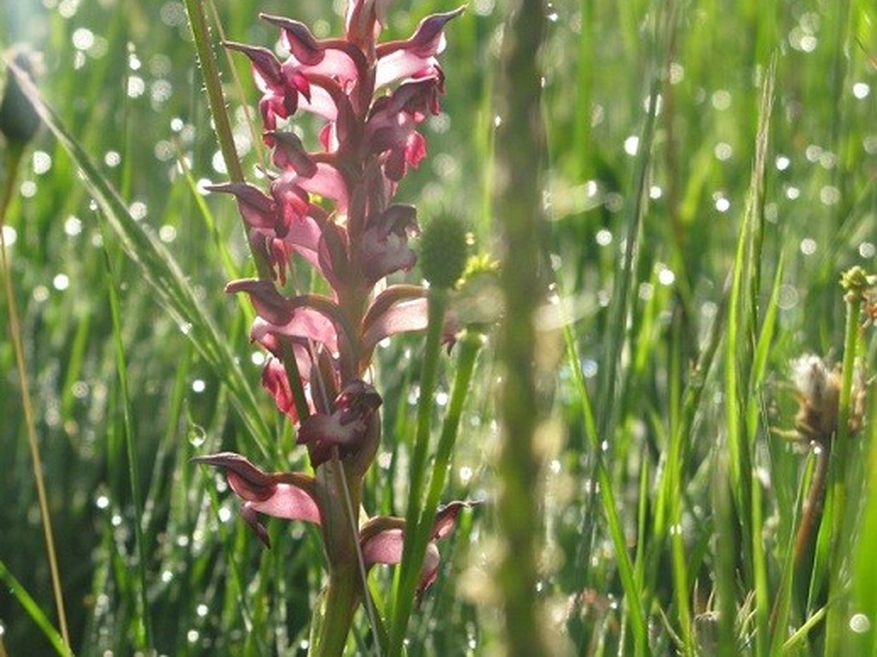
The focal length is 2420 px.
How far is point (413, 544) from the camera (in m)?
0.39
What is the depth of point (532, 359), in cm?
27.0
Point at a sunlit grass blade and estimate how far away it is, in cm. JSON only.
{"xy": [744, 400], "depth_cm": 41.2}
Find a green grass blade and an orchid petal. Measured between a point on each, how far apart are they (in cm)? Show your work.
Green grass blade: at (161, 275), depth ~ 43.4 cm
Orchid petal: at (266, 491), depth ~ 41.7 cm
Offset in the image plane ~ 4.2 cm
Depth offset = 43.4 - 41.7 = 1.7 cm
Total distance = sqrt(offset in the image plane**2 + depth offset**2) = sqrt(4.2**2 + 1.7**2) = 4.5 cm
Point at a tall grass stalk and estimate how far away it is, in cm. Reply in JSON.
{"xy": [16, 334], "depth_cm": 45.2}
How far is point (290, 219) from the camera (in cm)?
41.7
